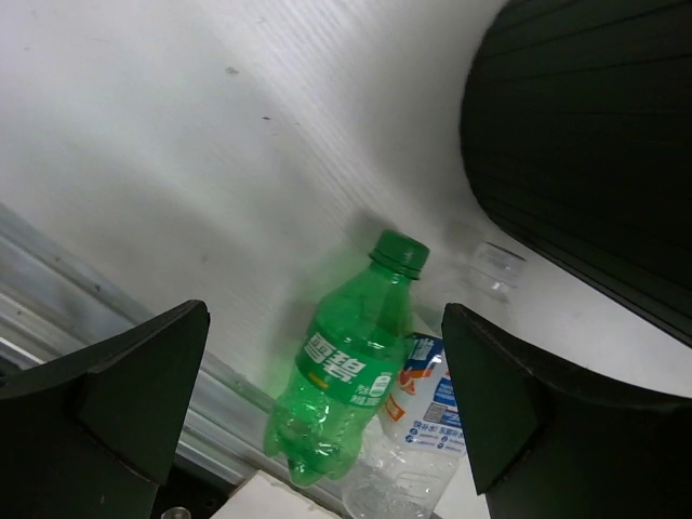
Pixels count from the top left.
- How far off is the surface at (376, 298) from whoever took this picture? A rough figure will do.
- I'd say 9 inches.
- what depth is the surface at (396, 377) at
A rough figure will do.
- The camera is 10 inches from the surface at (396, 377).
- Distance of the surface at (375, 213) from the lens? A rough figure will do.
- I'd estimate 10 inches.
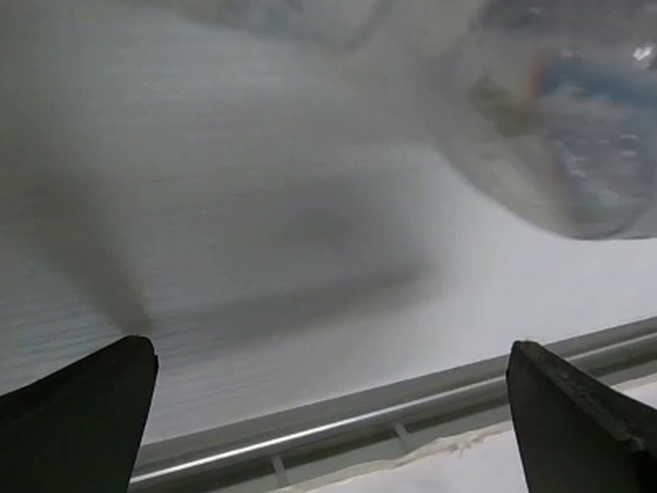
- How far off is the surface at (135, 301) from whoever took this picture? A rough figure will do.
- I'd say 6 inches.
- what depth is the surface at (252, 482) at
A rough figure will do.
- The camera is 9 inches from the surface at (252, 482).
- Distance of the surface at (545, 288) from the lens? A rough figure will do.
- I'd estimate 8 inches.
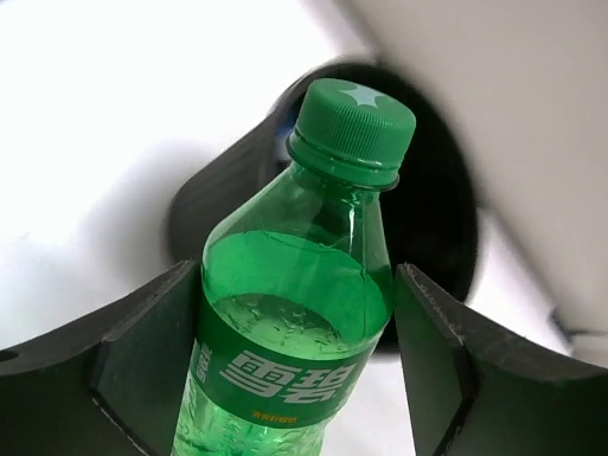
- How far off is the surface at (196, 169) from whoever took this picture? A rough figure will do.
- I'd say 22 inches.
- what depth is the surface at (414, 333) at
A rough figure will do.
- The camera is 3 inches from the surface at (414, 333).
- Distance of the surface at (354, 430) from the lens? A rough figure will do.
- I'd estimate 26 inches.
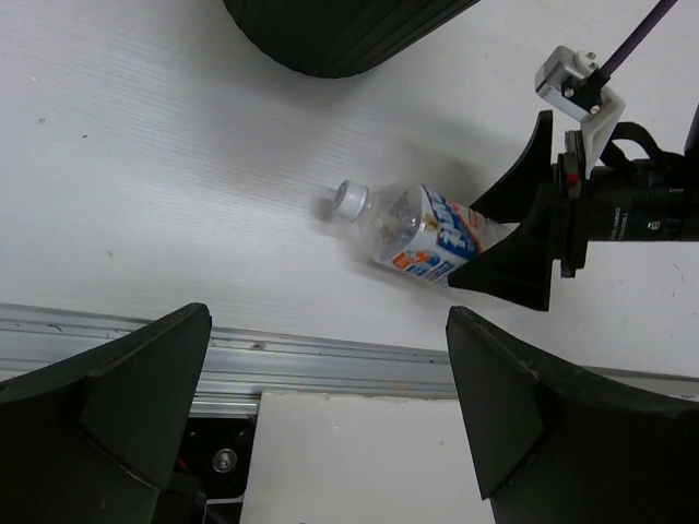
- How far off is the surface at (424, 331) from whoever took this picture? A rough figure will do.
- I'd say 17 inches.
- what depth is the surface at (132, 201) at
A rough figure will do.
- The camera is 13 inches from the surface at (132, 201).
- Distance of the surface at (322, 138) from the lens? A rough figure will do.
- I'd estimate 15 inches.
